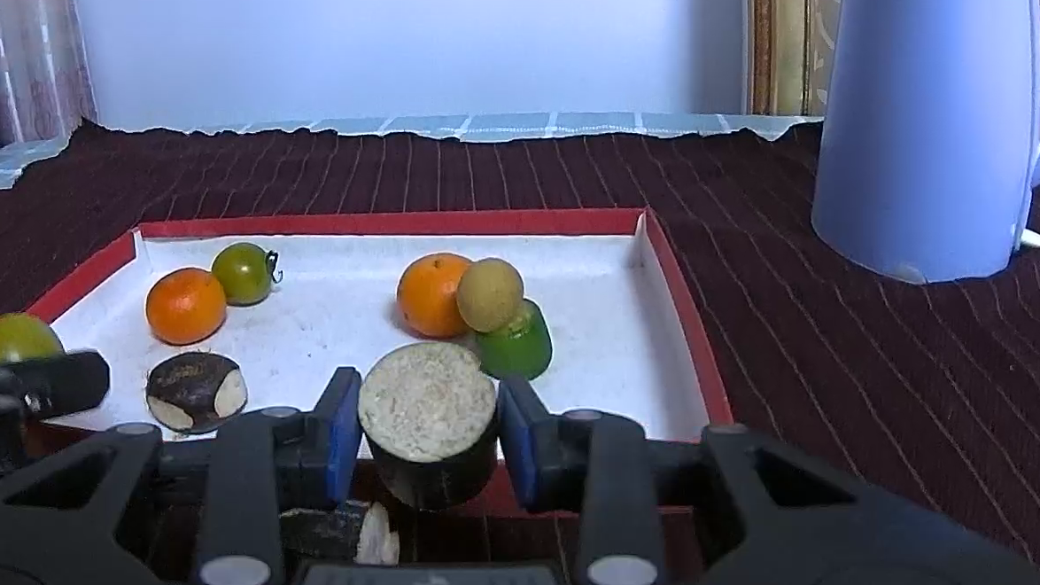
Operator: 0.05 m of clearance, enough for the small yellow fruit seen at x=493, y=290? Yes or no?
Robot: Yes.
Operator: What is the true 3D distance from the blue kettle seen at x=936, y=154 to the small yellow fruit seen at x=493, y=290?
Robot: 0.262 m.
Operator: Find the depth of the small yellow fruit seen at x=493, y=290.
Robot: 0.260 m.
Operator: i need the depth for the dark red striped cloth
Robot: 0.210 m.
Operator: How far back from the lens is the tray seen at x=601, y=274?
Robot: 0.352 m.
